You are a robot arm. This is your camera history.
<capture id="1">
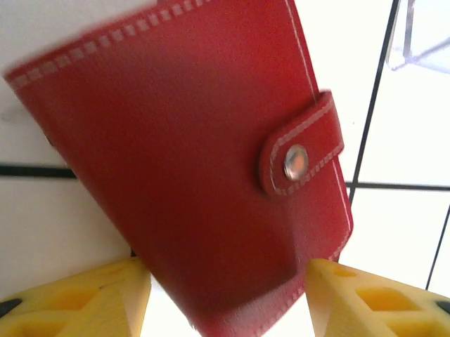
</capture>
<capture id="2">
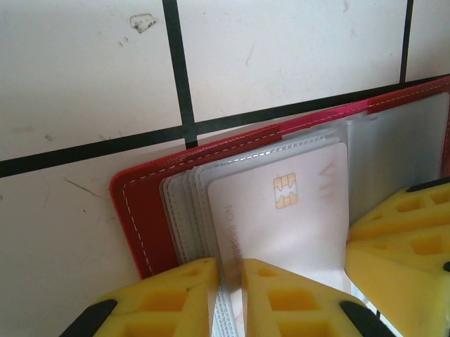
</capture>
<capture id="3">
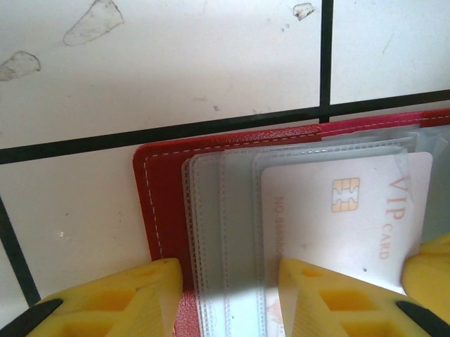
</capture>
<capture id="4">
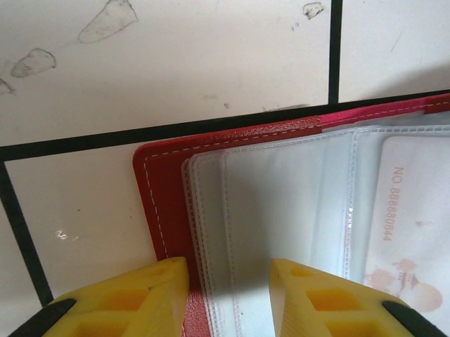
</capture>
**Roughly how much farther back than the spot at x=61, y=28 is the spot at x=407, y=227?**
3.7 cm

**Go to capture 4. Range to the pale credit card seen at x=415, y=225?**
10.3 cm

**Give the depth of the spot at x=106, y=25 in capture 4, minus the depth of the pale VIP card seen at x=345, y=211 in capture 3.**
-2.2 cm

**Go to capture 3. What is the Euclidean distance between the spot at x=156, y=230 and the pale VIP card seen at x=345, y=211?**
6.1 cm

